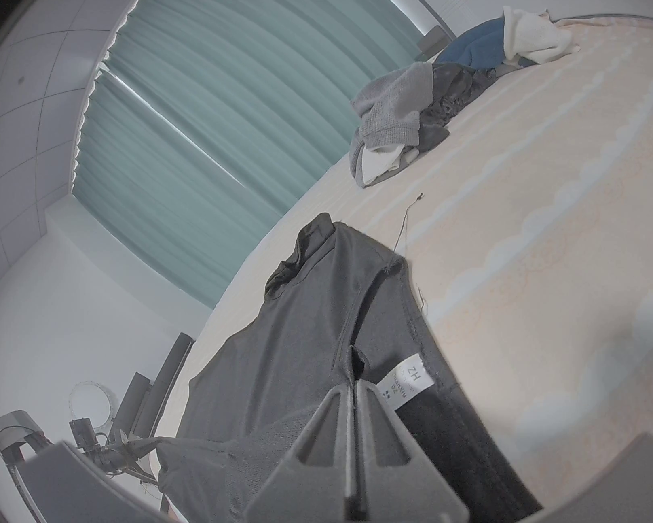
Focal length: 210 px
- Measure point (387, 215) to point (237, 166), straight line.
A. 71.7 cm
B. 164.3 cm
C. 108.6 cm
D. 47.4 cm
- B. 164.3 cm
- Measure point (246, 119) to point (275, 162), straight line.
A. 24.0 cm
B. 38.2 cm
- B. 38.2 cm
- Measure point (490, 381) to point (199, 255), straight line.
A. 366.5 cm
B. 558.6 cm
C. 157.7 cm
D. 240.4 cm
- D. 240.4 cm
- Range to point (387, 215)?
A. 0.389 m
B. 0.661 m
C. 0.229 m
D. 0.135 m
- C. 0.229 m
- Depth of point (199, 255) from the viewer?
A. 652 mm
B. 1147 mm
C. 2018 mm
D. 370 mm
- C. 2018 mm
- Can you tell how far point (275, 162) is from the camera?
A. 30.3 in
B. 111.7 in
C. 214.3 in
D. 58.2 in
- D. 58.2 in
